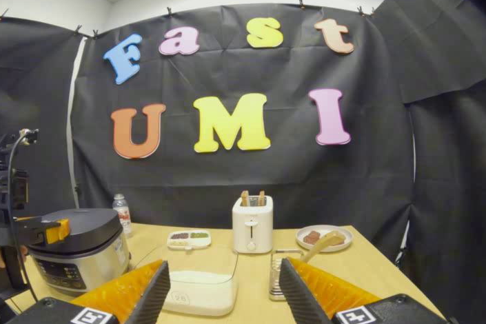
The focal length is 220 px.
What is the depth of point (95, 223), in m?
0.431
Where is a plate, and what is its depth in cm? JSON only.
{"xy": [322, 228], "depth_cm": 78.5}
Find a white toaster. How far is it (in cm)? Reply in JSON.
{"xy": [252, 218], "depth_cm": 65.0}
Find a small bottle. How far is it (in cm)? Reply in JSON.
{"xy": [120, 205], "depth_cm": 79.9}
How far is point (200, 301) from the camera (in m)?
0.371
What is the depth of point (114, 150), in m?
1.109
